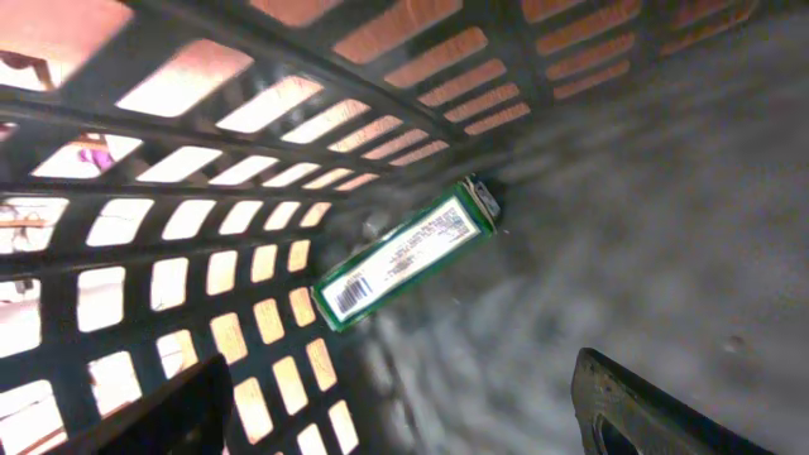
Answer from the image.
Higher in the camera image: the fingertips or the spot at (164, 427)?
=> the fingertips
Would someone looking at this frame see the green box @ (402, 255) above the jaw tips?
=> yes
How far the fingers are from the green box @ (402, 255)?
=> 8.6 cm
